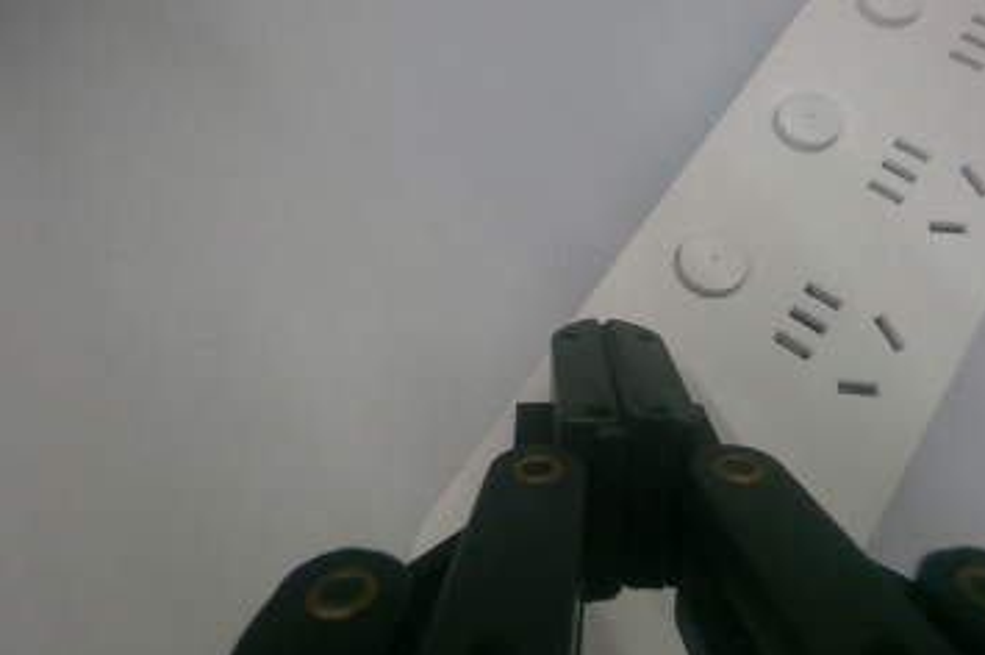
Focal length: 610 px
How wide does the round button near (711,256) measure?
0.6 inches
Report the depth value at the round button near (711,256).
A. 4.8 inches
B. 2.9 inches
A
